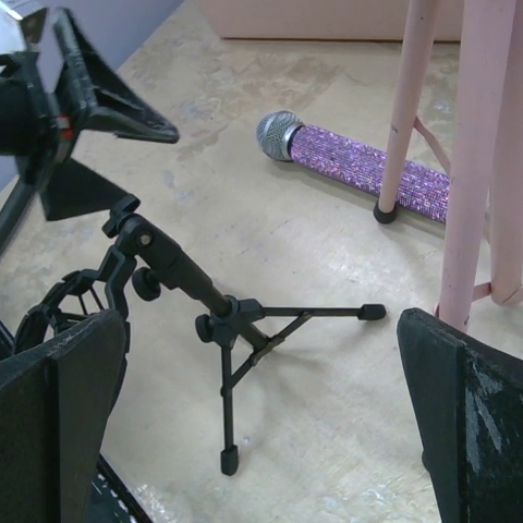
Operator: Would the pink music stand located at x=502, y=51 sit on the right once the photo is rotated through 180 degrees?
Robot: No
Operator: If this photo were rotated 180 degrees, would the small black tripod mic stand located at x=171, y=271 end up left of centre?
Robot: No
